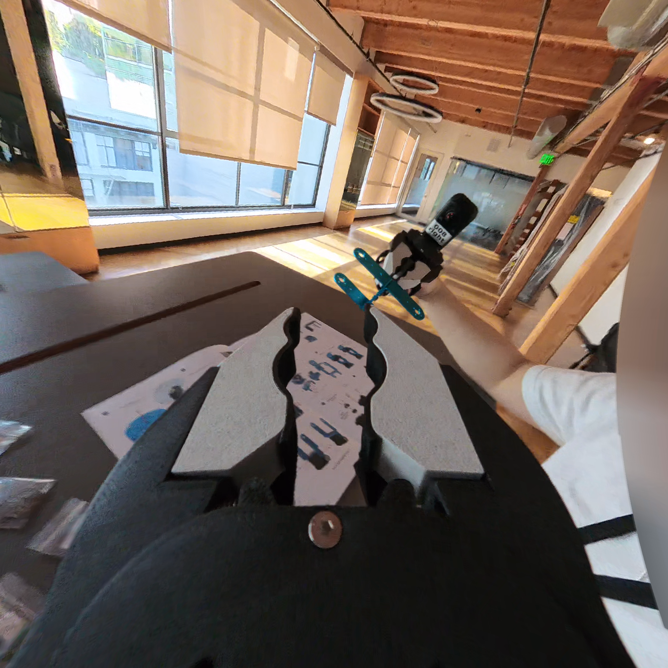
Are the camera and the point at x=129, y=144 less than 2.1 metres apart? no
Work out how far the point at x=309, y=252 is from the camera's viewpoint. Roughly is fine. approx. 4.7 metres
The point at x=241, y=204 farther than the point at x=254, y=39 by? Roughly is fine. approx. 1.3 metres
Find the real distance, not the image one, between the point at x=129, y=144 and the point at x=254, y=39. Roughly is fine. approx. 2.0 metres
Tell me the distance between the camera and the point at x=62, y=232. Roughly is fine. approx. 2.3 metres
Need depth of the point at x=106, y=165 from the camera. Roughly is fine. approx. 2.9 metres
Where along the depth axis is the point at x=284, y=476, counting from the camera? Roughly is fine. approx. 0.3 metres
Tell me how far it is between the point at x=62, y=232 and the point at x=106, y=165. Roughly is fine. approx. 1.1 metres
